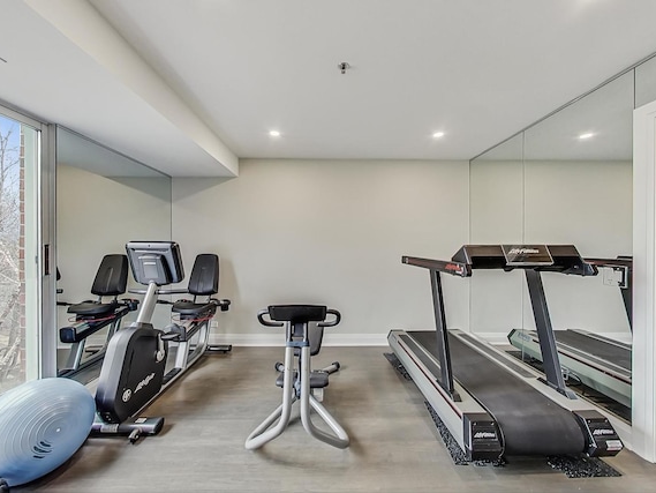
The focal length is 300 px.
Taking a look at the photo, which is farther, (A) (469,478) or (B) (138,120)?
(B) (138,120)

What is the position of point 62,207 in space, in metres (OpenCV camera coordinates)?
(-2.33, -0.34, 2.54)

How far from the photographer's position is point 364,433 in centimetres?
223

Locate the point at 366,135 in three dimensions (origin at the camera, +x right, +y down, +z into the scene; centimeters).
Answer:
(41, -121, 333)

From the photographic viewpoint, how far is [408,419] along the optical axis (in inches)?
95.7

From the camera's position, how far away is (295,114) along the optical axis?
9.07 ft

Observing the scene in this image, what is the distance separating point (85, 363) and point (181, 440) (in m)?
1.51

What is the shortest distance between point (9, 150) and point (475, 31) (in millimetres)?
3260

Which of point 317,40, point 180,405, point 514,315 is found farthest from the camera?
point 514,315

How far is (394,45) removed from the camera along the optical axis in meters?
1.83

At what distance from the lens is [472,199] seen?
4.34 m

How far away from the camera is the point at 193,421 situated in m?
2.30

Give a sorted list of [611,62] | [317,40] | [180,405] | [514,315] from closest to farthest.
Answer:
[317,40] → [611,62] → [180,405] → [514,315]

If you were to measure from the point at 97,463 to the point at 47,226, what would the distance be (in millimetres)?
1814

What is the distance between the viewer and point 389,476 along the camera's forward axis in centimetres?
183

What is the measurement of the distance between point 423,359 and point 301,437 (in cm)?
141

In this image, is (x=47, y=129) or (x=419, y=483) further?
(x=47, y=129)

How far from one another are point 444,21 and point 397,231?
9.37 ft

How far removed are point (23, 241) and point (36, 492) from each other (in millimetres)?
1706

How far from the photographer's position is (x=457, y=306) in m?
4.40

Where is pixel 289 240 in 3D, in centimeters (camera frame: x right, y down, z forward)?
(-54, -8, 423)

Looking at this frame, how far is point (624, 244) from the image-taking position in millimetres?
2289

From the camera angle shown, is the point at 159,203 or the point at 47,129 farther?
the point at 159,203
